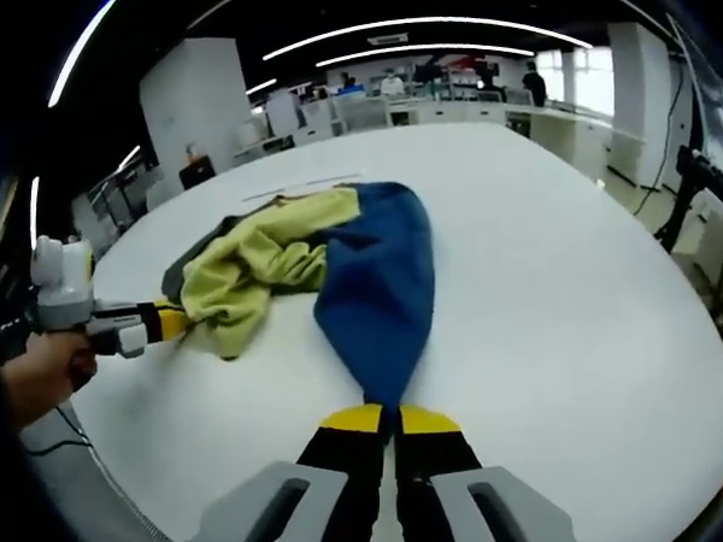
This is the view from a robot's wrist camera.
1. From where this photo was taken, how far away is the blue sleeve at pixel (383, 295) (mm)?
about 177 millimeters
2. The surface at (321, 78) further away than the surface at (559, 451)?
yes
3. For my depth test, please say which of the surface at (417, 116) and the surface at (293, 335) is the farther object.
the surface at (417, 116)
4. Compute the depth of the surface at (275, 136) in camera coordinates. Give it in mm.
about 2233 millimeters
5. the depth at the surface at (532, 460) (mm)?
about 88 millimeters
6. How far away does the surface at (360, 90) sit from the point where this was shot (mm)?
about 1868 millimeters
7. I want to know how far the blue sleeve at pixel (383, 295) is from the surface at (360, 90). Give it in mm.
about 2341 millimeters
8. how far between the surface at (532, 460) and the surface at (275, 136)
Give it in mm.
about 2773 millimeters
